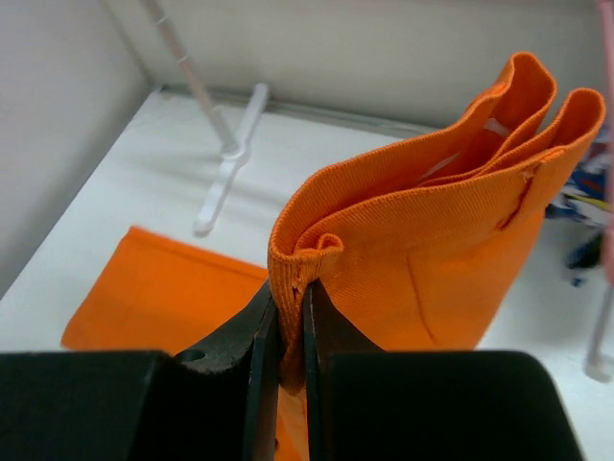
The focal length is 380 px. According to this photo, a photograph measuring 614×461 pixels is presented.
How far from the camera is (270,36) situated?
713 mm

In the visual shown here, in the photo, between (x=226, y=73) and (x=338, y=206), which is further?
(x=226, y=73)

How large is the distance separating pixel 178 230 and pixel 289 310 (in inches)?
26.95

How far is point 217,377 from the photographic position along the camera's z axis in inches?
1.64

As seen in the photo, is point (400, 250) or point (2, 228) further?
point (2, 228)

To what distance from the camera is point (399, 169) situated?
0.153 metres

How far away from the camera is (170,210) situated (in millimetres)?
774

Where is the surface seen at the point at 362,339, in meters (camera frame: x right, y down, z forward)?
(0.012, 0.023, 0.082)

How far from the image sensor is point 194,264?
2.293ft

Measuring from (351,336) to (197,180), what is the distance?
76.2 centimetres

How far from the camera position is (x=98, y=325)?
685 millimetres

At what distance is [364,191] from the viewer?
14.9cm

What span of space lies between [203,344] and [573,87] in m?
0.700

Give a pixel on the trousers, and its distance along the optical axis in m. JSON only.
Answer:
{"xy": [422, 259], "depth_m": 0.172}

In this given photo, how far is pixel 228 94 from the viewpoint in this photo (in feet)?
2.941

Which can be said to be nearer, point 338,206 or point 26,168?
point 338,206

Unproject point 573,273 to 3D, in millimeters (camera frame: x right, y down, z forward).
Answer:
(395, 60, 560)

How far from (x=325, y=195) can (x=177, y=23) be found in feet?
2.655
